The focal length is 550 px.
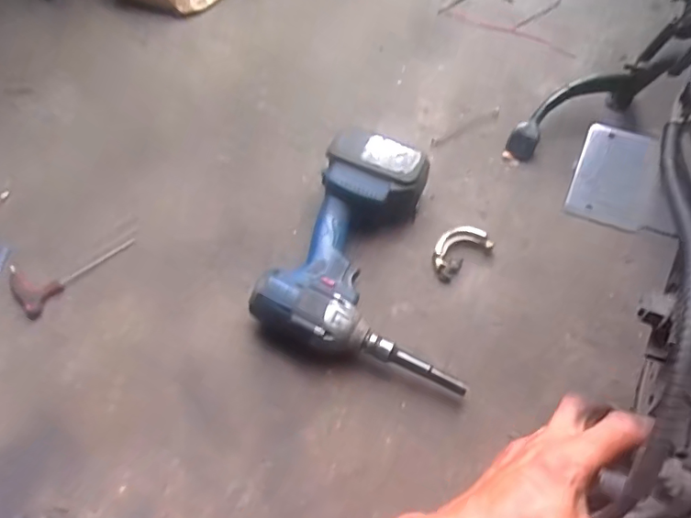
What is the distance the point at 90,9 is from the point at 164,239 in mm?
388

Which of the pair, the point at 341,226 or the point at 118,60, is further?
the point at 118,60

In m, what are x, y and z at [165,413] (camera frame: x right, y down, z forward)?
(-0.184, 0.158, 0.560)

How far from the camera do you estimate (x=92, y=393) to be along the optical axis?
0.58m

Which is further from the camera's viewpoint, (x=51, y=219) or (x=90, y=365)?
(x=51, y=219)

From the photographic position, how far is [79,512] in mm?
510

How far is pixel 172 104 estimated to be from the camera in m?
0.74

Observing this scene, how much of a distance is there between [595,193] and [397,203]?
24.8 cm

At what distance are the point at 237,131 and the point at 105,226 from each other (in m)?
0.20

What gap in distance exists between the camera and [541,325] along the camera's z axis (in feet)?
1.96

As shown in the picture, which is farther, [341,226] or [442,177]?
[442,177]

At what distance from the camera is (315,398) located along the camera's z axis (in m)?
0.55

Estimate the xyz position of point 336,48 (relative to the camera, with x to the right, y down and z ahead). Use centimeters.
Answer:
(-1.2, -29.7, 77.3)

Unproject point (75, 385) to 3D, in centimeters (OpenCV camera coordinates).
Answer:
(-28.5, 13.4, 58.2)

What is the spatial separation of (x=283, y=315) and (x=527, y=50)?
0.53 meters

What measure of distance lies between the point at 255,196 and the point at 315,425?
291mm

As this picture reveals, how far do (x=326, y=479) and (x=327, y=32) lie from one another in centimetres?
59.4

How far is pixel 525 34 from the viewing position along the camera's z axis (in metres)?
0.79

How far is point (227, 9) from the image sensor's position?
0.81m

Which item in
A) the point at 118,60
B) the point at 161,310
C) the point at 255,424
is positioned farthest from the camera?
the point at 118,60

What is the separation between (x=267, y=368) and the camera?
22.02 inches

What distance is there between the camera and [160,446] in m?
0.54

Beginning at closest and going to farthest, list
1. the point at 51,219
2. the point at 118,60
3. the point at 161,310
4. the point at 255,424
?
1. the point at 255,424
2. the point at 161,310
3. the point at 51,219
4. the point at 118,60
